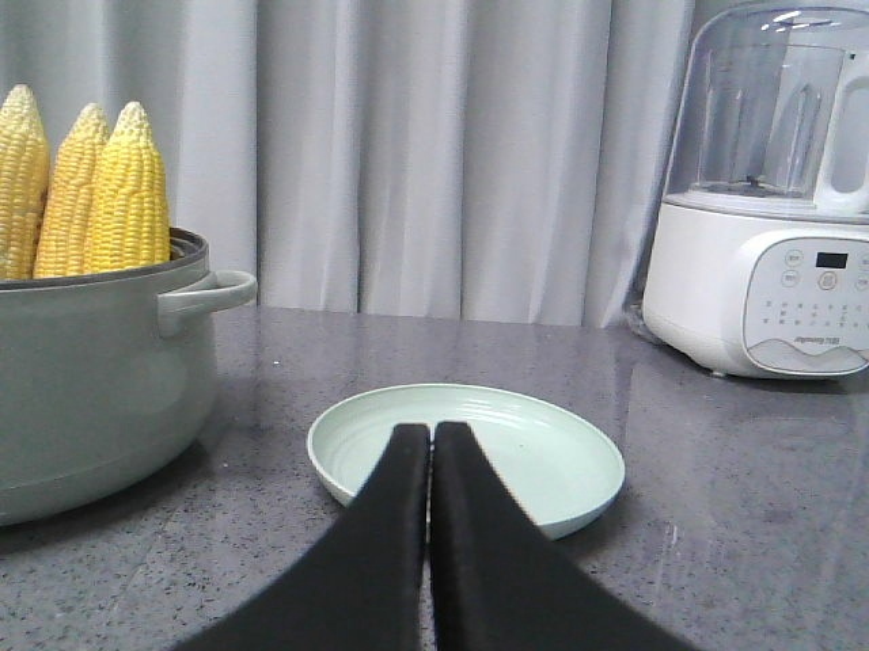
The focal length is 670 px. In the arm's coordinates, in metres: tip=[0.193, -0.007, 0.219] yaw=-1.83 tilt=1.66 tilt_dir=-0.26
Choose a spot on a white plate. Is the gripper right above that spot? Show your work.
White plate: pixel (553, 460)
Where the gripper would land: below the picture
Offset right in the picture ≈ 0.090 m
Offset up in the picture ≈ 0.291 m
Picture right, in the arm's axes = (cos(yaw), sin(yaw)) = (cos(-1.83), sin(-1.83)) = (-0.256, -0.967)
Picture up, in the arm's axes = (-sin(yaw), cos(yaw)) = (0.967, -0.256)
Move = offset right × picture right + offset up × picture up = 0.090 × (-0.256, -0.967) + 0.291 × (0.967, -0.256) = (0.258, -0.162) m
Goal = tip + move = (0.193, -0.007) + (0.258, -0.162) = (0.451, -0.169) m
Length of the move = √(0.258² + (-0.162)²) = 0.305 m
Lined up (within 0.02 m)? 0.305 ≥ 0.02, so no
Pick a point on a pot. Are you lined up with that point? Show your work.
Pot: pixel (106, 353)
Where the gripper would land: below the picture
Offset right in the picture ≈ -0.162 m
Offset up in the picture ≈ 0.219 m
Picture right, in the arm's axes = (cos(yaw), sin(yaw)) = (cos(-1.83), sin(-1.83)) = (-0.256, -0.967)
Picture up, in the arm's axes = (-sin(yaw), cos(yaw)) = (0.967, -0.256)
Move = offset right × picture right + offset up × picture up = -0.162 × (-0.256, -0.967) + 0.219 × (0.967, -0.256) = (0.253, 0.101) m
Goal = tip + move = (0.193, -0.007) + (0.253, 0.101) = (0.446, 0.094) m
Length of the move = √(0.253² + 0.101²) = 0.272 m
Lined up (within 0.02 m)? 0.272 ≥ 0.02, so no
